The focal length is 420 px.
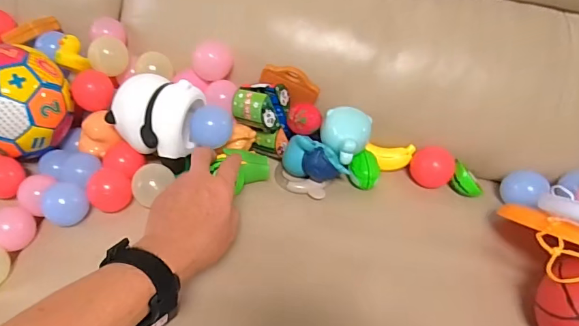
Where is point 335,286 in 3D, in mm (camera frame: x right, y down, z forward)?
(48, 132, 458)

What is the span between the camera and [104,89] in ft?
1.770

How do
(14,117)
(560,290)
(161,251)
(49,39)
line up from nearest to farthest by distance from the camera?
1. (161,251)
2. (560,290)
3. (14,117)
4. (49,39)

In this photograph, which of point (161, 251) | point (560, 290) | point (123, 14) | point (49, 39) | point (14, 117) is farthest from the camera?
point (123, 14)

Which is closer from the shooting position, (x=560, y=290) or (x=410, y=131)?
(x=560, y=290)

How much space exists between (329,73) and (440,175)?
0.647ft

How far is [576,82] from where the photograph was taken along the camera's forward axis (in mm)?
583

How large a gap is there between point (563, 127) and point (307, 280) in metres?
0.395

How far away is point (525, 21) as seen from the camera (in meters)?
0.599

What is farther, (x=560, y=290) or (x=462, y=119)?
(x=462, y=119)

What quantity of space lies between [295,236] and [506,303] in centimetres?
23.2

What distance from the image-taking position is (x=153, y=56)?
1.865ft

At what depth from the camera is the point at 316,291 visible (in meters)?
0.452

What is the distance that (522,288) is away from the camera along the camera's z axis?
0.497 metres

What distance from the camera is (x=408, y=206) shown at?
570 mm

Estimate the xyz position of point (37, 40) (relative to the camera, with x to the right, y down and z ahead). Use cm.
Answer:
(-35.4, -17.3, 56.5)

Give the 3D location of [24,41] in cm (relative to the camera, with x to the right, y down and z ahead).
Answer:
(-37.5, -17.3, 56.6)

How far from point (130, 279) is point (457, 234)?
406 millimetres

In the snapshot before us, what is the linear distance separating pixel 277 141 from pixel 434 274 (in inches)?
9.67

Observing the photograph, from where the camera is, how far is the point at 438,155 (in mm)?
597

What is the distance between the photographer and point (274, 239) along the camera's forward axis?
1.572 ft

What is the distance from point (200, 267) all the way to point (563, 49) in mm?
525

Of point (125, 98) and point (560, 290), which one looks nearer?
point (560, 290)
